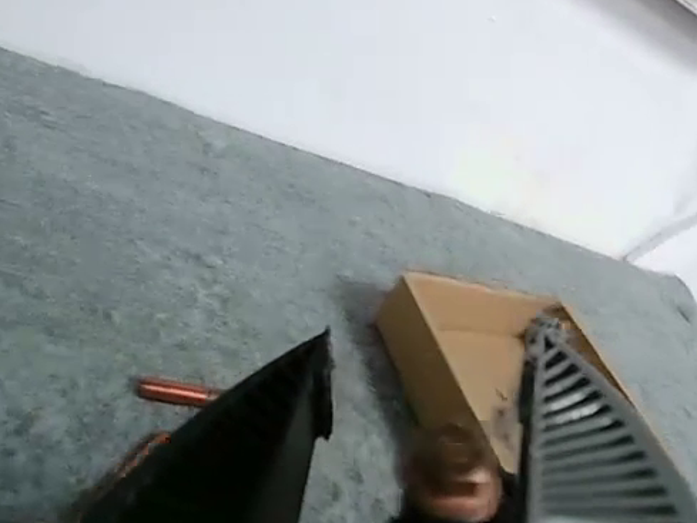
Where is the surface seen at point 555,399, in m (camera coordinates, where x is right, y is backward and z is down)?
(0.034, -0.105, 0.023)

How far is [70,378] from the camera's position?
268mm

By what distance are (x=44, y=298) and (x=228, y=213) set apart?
0.458 feet

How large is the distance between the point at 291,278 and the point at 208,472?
296 millimetres

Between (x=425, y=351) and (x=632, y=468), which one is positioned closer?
(x=632, y=468)

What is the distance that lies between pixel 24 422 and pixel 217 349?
0.095m

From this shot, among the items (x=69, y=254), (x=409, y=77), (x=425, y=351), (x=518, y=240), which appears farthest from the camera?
(x=518, y=240)

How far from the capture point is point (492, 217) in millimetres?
616

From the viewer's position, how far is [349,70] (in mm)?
488

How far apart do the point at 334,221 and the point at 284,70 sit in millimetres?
118

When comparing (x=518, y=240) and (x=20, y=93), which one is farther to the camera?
(x=518, y=240)

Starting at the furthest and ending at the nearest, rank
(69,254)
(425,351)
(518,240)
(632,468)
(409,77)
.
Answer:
(518,240)
(409,77)
(425,351)
(69,254)
(632,468)

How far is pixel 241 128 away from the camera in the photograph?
49.1cm

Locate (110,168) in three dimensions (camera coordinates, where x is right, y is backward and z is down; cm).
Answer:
(-14.0, -37.9, -5.4)

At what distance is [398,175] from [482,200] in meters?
0.098

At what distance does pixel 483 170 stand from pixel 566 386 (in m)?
0.502

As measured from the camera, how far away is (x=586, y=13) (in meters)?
0.505

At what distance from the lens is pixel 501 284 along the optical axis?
52.4cm

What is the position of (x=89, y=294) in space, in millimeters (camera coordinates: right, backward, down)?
(-122, -305, 15)

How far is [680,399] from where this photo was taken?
0.536 metres

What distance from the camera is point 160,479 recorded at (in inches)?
3.64

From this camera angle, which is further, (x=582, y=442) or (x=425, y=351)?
(x=425, y=351)

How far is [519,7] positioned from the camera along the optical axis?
48.8cm
